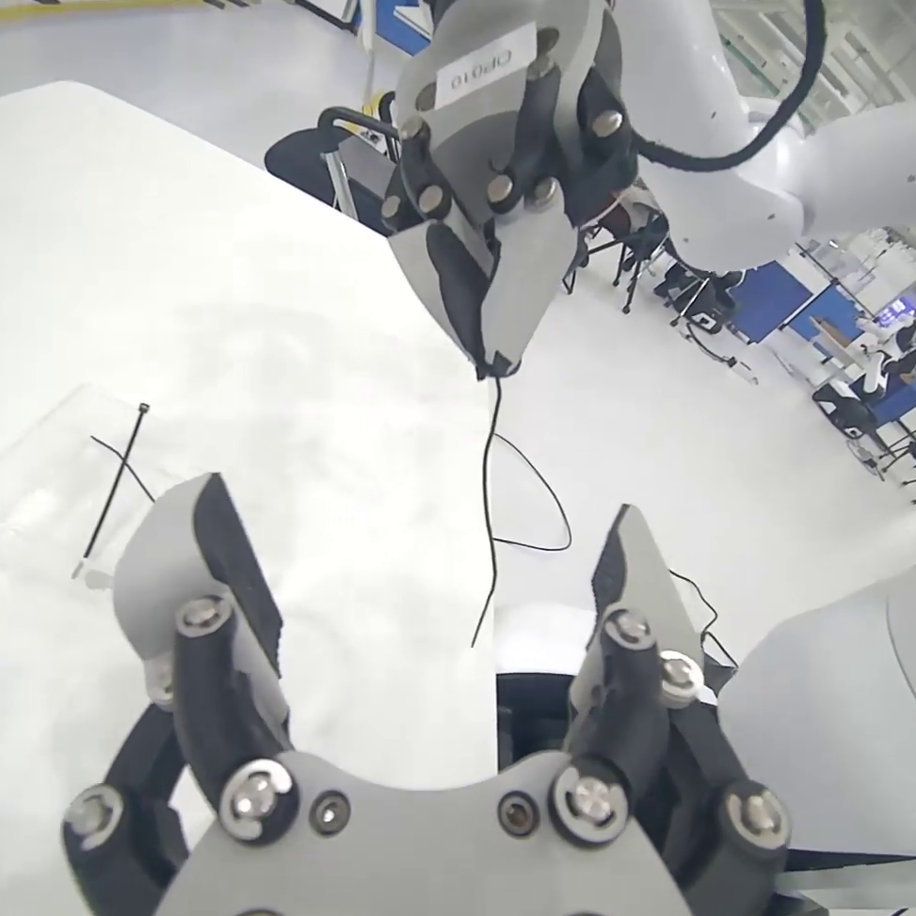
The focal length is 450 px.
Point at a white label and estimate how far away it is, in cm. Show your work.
Position in the image: (486, 72)
Endpoints: (436, 89), (536, 41)
Span in the image = sqrt((536 - 436)^2 + (89 - 41)^2) = 111 px
Physical span ≈ 3.2 cm
Distance from the camera = focal length * physical span / span in the image = 450 * 3.2 / 111 = 13.0 cm
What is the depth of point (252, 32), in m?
2.896
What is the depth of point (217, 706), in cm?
7.1
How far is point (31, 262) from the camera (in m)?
0.314
